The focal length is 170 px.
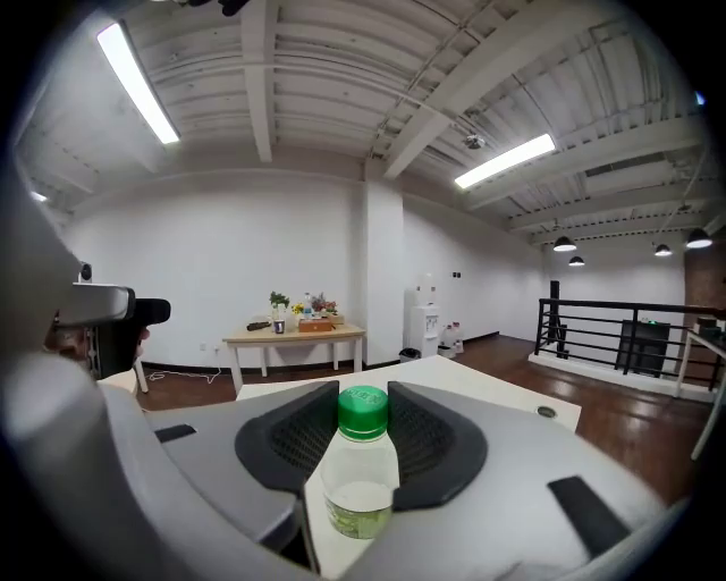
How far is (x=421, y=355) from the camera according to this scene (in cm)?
222.7

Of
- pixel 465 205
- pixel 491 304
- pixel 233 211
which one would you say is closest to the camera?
pixel 233 211

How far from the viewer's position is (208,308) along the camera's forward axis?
1.655m

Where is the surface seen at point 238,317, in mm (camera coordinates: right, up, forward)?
(-1552, -298, 1815)

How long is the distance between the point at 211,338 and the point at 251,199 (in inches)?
72.38

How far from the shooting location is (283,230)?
1972mm

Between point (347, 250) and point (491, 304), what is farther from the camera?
point (491, 304)

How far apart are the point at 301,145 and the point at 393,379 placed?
2.852 meters

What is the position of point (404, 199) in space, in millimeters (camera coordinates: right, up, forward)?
(680, 1606, 2658)

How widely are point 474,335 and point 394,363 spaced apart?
2.349 metres

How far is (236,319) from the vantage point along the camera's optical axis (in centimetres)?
180.5

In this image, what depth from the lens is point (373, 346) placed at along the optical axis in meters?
2.205

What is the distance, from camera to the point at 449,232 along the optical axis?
3057mm

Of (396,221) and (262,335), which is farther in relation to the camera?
(396,221)

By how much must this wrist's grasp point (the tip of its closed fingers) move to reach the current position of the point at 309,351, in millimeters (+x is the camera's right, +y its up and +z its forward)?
(-733, -724, 2042)

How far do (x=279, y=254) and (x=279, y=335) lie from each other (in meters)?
1.237

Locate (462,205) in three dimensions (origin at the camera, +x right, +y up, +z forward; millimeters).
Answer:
(2064, 1844, 3089)

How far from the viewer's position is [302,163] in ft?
6.237

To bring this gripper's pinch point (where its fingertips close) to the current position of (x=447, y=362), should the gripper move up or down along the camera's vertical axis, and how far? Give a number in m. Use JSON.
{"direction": "down", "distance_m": 0.261}

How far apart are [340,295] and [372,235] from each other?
91.1 cm

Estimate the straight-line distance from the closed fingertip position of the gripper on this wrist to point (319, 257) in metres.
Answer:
2.209

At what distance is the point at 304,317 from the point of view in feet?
4.403

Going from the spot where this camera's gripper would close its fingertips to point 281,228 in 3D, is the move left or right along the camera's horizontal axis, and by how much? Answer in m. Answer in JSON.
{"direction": "left", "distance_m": 1.043}

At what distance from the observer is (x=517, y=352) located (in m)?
2.578

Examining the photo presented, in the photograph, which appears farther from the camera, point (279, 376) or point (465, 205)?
point (465, 205)

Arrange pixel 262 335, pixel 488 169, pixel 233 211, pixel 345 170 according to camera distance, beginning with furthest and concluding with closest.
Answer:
pixel 345 170 > pixel 233 211 > pixel 488 169 > pixel 262 335

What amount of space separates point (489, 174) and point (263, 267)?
9.640 ft
